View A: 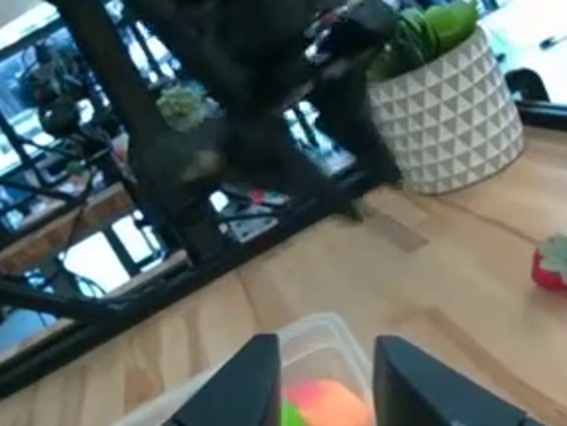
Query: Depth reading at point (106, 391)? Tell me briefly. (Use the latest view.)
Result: Point (106, 391) sits 61.4 centimetres from the camera.
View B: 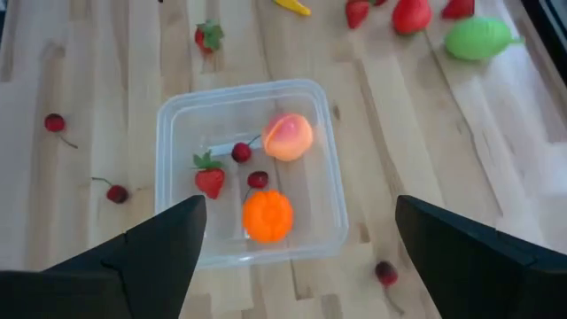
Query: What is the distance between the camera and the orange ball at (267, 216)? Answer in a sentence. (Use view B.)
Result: The camera is separated from the orange ball at (267, 216) by 27.9 centimetres.
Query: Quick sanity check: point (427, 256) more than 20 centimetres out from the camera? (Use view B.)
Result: No.
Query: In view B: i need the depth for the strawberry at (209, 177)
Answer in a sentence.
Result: From the look of it, the strawberry at (209, 177) is 31.1 centimetres from the camera.
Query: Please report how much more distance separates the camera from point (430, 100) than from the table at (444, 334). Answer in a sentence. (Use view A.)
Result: Subtracting the depth of the table at (444, 334) from that of point (430, 100) gives 17.4 centimetres.
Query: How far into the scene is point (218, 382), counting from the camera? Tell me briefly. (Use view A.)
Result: The distance between the lens and point (218, 382) is 8.4 centimetres.
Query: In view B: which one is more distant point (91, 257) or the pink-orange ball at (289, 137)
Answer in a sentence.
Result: Comparing the pink-orange ball at (289, 137) and point (91, 257), the more distant object is the pink-orange ball at (289, 137).
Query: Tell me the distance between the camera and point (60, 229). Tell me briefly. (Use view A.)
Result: Looking through the camera, point (60, 229) is about 132.3 centimetres away.
